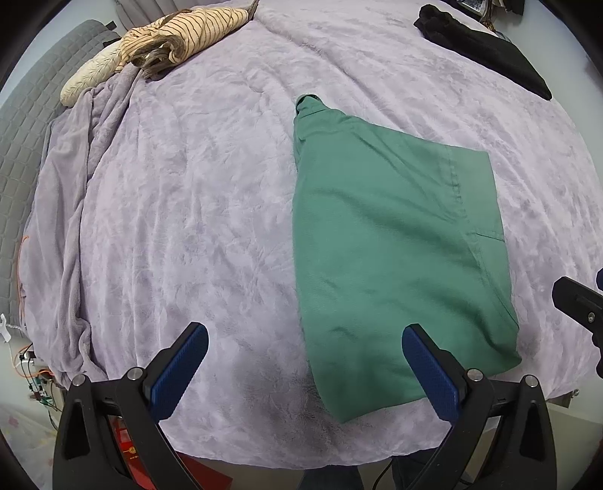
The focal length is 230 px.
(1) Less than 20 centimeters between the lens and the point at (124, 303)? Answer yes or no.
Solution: No
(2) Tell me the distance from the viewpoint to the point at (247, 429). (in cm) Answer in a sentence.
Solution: The distance from the camera to the point at (247, 429) is 20.2 centimeters.
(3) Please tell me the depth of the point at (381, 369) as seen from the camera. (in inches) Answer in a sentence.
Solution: Seen from the camera, the point at (381, 369) lies at a depth of 7.4 inches.
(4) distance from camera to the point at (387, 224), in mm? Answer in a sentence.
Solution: The point at (387, 224) is at a depth of 216 millimeters.
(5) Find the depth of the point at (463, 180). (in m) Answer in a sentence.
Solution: The point at (463, 180) lies at roughly 0.216 meters from the camera.
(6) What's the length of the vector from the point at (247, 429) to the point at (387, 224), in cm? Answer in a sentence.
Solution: The 3D distance between the point at (247, 429) and the point at (387, 224) comes to 26.6 centimeters.
